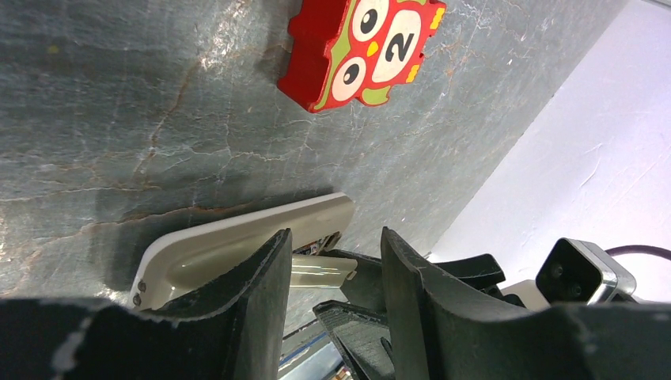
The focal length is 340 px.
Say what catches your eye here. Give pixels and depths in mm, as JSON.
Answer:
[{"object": "beige cover", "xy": [320, 273], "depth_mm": 190}]

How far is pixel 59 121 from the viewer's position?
8.3 cm

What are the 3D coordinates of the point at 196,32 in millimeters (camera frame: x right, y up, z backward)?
(-40, 43, -93)

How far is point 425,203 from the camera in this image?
45.9 centimetres

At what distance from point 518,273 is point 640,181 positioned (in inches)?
12.27

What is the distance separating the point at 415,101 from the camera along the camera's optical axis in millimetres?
226

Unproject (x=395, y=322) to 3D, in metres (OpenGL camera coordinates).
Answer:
(0.017, -0.041, -0.106)

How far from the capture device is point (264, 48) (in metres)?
0.113

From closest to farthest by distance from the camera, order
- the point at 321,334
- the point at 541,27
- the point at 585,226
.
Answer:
the point at 541,27, the point at 321,334, the point at 585,226

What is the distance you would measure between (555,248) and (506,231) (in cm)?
63.8

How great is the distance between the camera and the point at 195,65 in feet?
0.324

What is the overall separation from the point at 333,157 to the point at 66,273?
0.128 meters

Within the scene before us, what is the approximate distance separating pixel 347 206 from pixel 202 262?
97mm

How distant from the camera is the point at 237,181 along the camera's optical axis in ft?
0.480

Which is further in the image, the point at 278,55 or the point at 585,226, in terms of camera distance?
the point at 585,226

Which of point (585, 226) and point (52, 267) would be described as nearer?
point (52, 267)

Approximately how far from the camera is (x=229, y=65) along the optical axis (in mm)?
107

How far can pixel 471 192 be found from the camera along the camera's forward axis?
2.454ft
